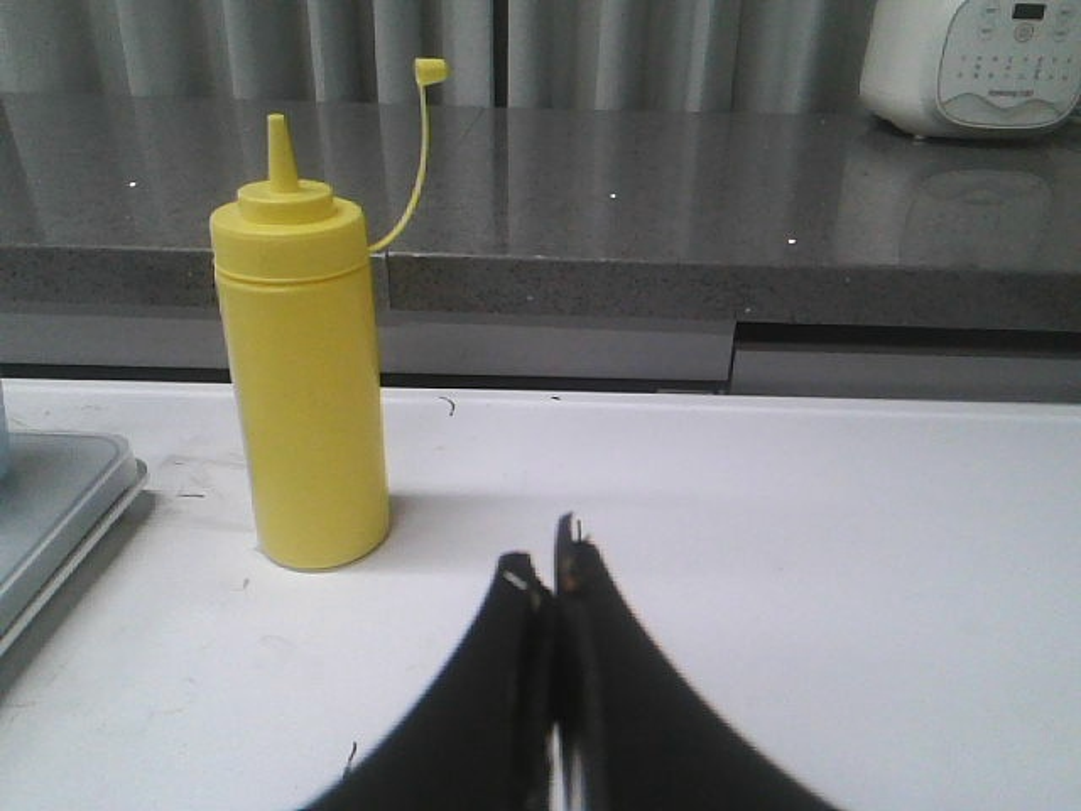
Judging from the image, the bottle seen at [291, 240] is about 20 cm long.
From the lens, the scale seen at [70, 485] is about 39 cm away.
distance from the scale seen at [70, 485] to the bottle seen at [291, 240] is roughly 17 cm
